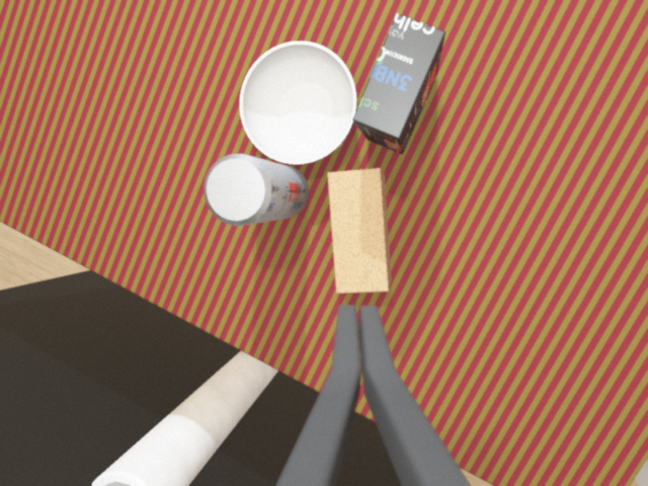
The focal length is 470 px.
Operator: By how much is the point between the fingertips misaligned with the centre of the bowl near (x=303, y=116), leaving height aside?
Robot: 15 cm.
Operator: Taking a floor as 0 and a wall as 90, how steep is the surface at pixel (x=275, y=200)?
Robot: 90°.
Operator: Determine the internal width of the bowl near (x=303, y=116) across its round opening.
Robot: 10 cm.
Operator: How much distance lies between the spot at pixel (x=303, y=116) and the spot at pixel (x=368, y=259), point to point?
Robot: 16 cm.
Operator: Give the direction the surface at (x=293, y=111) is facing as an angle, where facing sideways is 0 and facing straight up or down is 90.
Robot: 90°.
